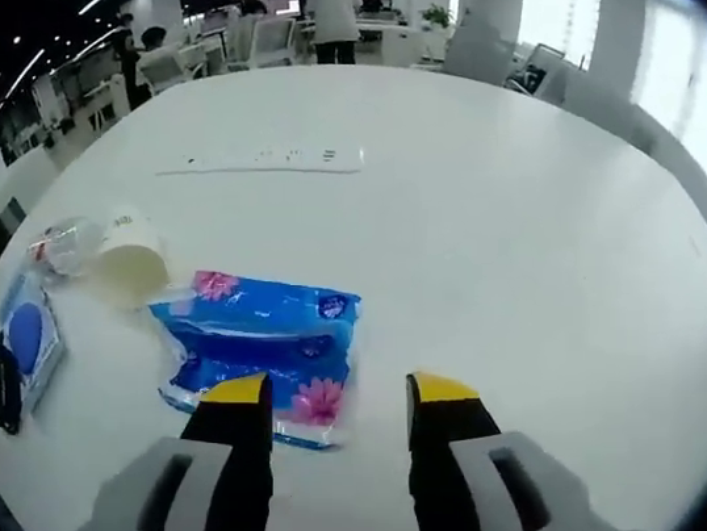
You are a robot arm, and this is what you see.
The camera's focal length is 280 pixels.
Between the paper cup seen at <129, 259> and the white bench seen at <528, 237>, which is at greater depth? the white bench
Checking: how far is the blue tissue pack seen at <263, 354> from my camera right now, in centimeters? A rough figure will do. 15 cm
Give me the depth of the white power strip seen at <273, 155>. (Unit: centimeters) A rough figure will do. 32 cm
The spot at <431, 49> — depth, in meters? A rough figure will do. 2.04 m
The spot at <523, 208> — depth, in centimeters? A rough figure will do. 27 cm
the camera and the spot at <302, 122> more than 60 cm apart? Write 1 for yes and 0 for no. 0
